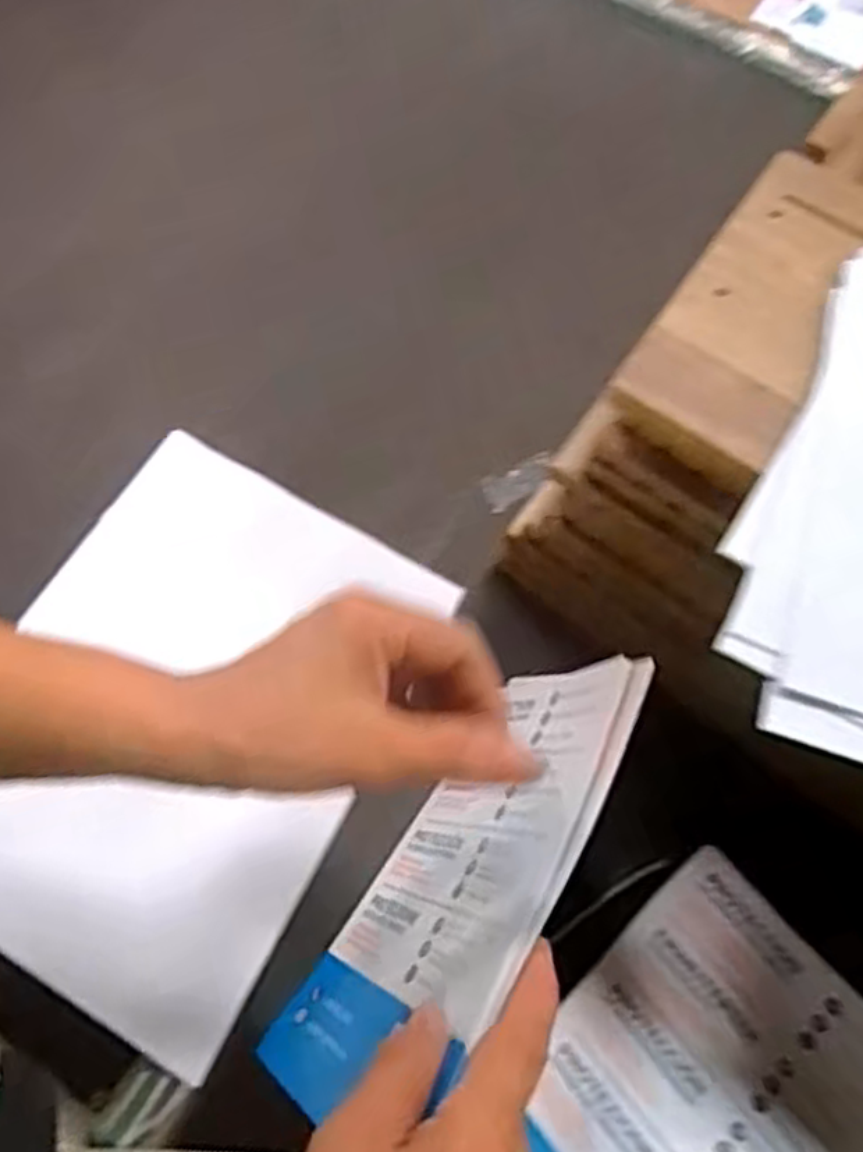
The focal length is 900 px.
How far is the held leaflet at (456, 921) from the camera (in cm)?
39.4
